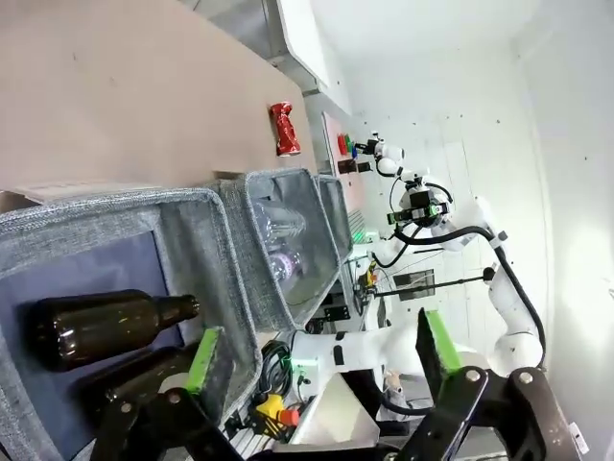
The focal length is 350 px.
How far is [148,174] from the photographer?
0.369 metres

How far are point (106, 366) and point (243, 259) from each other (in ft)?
0.697

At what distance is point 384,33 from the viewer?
2672 mm

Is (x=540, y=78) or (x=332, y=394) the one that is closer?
(x=332, y=394)

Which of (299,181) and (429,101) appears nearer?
(299,181)

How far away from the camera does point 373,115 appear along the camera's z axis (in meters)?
3.495

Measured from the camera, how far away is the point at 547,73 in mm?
2481

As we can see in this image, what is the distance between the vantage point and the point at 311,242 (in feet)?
2.302

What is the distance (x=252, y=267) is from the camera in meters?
0.429

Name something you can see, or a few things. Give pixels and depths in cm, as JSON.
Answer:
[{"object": "white wall", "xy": [576, 144], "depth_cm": 239.4}]

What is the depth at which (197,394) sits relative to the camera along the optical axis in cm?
10.1

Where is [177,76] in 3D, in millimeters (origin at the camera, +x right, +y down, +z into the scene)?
(-186, -229, 441)

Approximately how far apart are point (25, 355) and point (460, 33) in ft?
11.877

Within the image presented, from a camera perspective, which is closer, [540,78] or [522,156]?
[540,78]

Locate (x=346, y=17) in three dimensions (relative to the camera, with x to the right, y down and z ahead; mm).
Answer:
(304, -1694, 2331)

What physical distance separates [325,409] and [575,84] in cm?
310.7

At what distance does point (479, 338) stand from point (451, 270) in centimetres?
92.8

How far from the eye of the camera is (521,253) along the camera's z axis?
328.1cm
